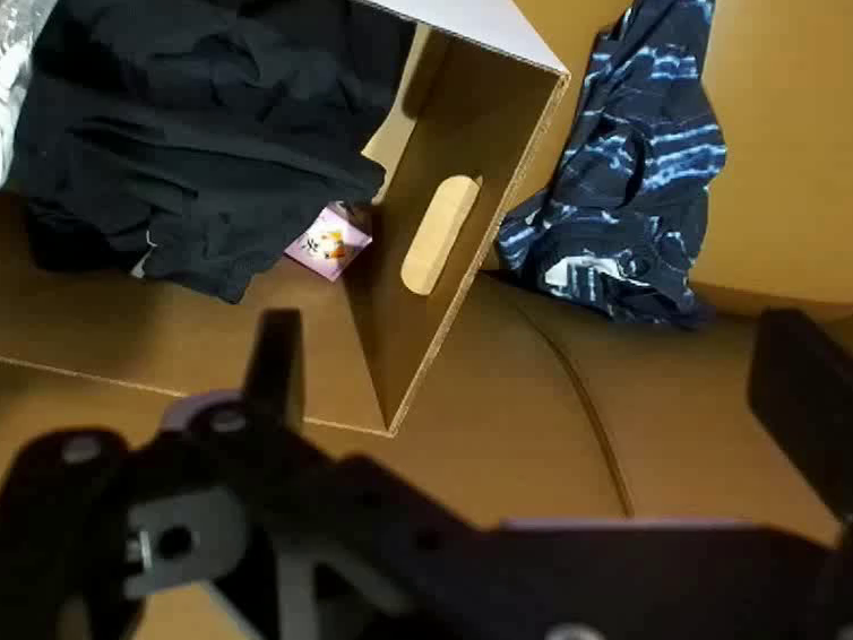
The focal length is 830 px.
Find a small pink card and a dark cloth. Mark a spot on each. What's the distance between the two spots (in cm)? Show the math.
Small pink card: at (334, 241), depth ≈ 71.5 cm
Dark cloth: at (601, 239), depth ≈ 89.4 cm
Difference across the image ≈ 27.9 cm
Depth difference = 89.4 - 71.5 = 17.9 cm
Total distance = √(difference across the image² + depth difference²) = √(27.9² + 17.9²) = 33.1 cm
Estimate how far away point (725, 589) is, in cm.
8.6
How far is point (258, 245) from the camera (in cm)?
61.2
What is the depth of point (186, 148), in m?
0.57
